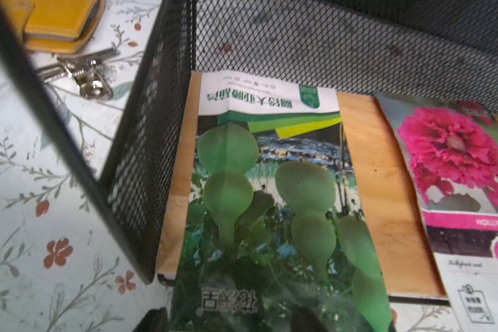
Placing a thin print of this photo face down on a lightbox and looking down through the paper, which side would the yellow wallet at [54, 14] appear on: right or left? Right.
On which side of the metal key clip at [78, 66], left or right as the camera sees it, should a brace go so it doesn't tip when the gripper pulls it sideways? Right.
